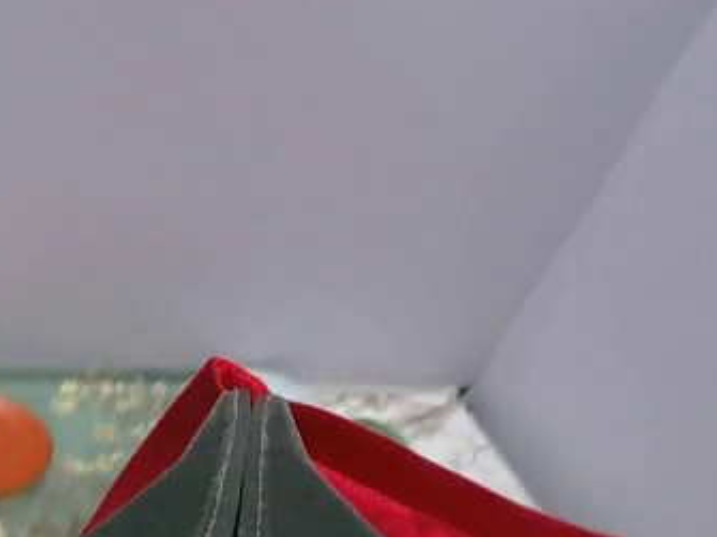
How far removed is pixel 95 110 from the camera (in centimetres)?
70.7

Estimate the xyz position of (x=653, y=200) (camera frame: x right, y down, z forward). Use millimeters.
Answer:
(341, -78, 1007)

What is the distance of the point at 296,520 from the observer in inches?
3.45

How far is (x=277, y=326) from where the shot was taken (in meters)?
0.969

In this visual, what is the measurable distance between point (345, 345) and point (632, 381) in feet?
1.121

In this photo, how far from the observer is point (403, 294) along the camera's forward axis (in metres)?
1.030

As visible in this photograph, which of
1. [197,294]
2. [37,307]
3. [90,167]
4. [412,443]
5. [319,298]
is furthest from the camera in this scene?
[412,443]

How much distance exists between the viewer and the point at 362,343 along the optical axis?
1.055m

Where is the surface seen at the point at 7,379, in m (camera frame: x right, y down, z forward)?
(-0.357, 0.113, 0.821)

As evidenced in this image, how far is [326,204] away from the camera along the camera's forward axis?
887mm

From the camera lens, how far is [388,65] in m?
0.812

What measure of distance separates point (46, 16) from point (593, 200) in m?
0.696

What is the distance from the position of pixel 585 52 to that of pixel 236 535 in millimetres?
901

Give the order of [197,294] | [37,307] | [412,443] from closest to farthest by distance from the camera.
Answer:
[37,307] < [197,294] < [412,443]

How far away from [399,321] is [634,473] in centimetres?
32.7

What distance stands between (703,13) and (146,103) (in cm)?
62.0

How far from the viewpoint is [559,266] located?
111.0cm

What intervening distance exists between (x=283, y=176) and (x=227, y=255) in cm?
10.5

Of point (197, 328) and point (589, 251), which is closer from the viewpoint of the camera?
point (197, 328)

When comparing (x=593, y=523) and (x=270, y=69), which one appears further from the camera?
(x=593, y=523)

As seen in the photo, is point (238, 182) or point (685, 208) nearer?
point (238, 182)

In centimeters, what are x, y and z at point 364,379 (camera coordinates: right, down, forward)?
(0.7, 14.7, 110.1)

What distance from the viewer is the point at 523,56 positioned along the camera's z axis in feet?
2.884
